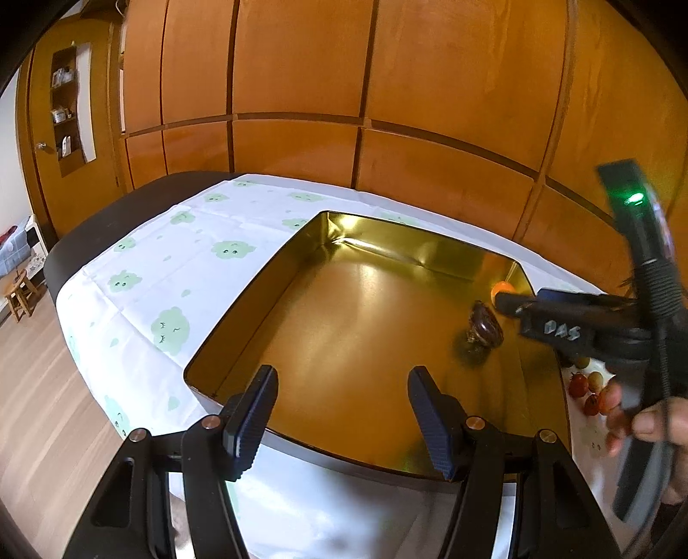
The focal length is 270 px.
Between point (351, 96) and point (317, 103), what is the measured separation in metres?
0.079

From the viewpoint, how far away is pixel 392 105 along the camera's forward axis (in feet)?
1.371

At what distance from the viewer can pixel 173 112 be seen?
1.922 feet

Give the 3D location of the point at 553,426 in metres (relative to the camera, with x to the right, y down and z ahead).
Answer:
(0.169, 0.101, 0.142)

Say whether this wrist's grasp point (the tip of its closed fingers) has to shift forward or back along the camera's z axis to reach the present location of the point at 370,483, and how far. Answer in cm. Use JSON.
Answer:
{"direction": "forward", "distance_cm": 2.0}

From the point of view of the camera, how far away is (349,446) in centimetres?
17.1

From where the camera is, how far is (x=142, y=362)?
196mm

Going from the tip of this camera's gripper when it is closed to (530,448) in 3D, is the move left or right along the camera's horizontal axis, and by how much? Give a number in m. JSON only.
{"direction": "right", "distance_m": 0.062}

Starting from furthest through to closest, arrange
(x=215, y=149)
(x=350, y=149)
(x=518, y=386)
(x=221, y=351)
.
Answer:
(x=215, y=149)
(x=350, y=149)
(x=518, y=386)
(x=221, y=351)

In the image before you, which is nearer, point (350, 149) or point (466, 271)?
point (466, 271)

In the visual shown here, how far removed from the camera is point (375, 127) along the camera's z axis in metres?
0.468

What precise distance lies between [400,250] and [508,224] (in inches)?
12.48

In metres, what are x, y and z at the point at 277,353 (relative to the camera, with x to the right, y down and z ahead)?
(-0.057, 0.048, 0.225)

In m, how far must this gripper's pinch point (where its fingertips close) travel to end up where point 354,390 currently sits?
0.087

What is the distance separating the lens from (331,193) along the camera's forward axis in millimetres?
515

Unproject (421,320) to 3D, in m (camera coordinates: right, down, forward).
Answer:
(0.085, 0.022, 0.271)

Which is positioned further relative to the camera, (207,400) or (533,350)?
(533,350)

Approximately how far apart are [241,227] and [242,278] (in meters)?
0.135

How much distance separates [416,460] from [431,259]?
25.2 centimetres

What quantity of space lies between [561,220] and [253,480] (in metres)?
0.653

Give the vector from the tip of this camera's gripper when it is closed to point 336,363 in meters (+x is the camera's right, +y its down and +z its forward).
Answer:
(-0.004, 0.021, 0.094)

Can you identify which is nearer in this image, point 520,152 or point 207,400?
point 207,400

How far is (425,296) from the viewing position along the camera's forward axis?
300mm

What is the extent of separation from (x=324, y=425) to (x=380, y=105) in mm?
554

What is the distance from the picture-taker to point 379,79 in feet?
1.270

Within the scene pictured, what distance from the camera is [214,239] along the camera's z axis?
1.190ft

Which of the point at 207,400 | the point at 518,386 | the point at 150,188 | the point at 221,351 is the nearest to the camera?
the point at 207,400
